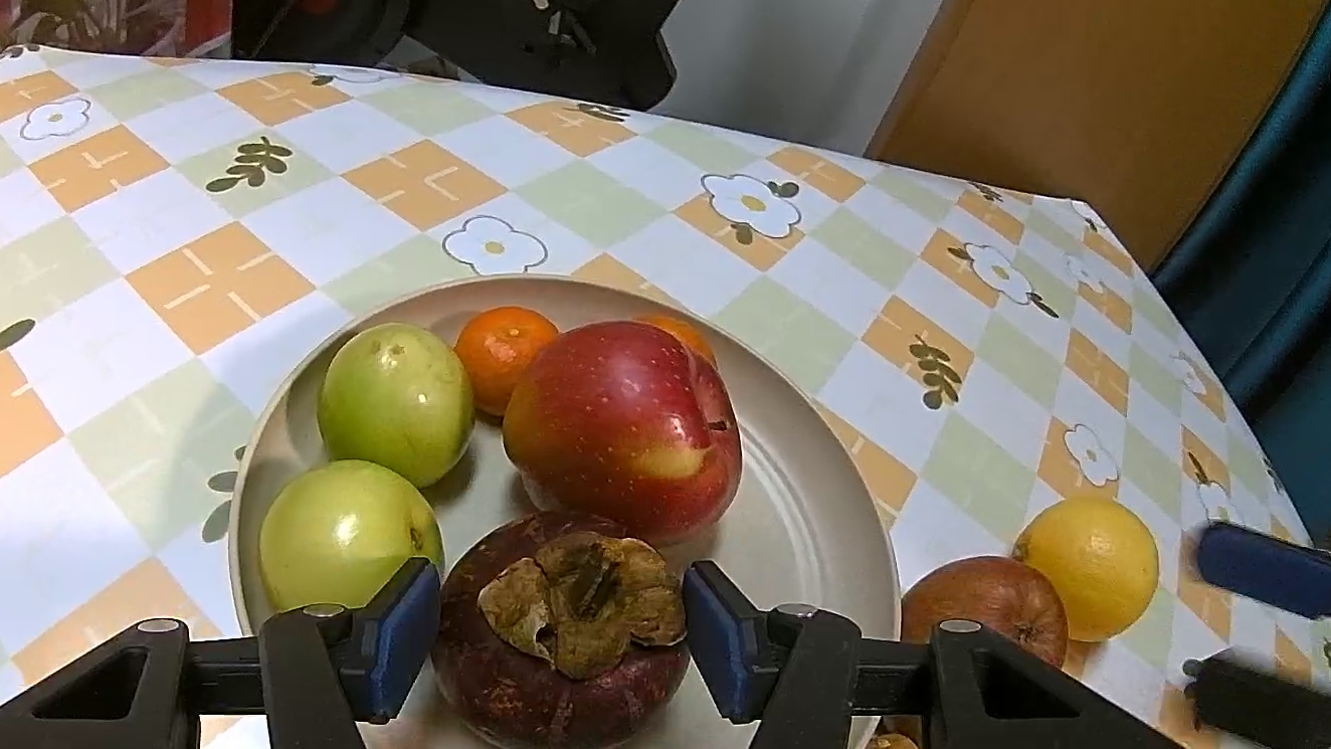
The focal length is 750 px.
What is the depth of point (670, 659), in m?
0.144
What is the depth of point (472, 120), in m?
0.371
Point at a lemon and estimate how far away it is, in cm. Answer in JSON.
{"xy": [1092, 547], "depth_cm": 21.5}
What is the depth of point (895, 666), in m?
0.091
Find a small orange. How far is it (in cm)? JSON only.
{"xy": [495, 348], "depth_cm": 22.8}
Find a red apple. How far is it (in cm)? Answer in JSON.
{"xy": [617, 424], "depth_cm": 18.0}
